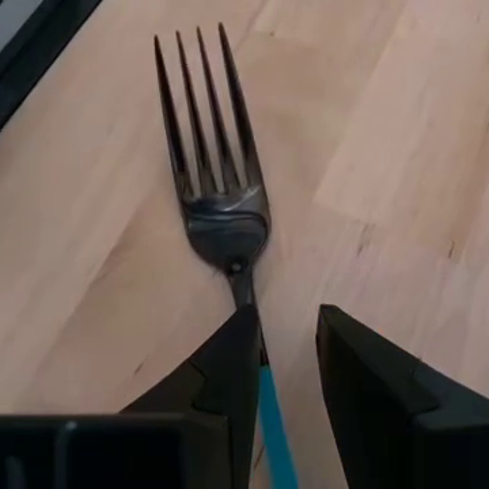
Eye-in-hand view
Query: To line the hand up with the blue handle at (266, 395), how far left or right, and how far up or down (m)?
Result: left 0.007 meters / down 0.013 meters
Query: I want to know how far the tines at (224, 156) is from the camera.
A) 0.056 meters
B) 0.026 meters
C) 0.122 meters
D) 0.264 meters
Result: C) 0.122 meters
Query: What's the end-effector-frame vertical offset between the gripper's line and the tines at (224, 156)?
A) down 0.036 meters
B) up 0.036 meters
Result: B) up 0.036 meters
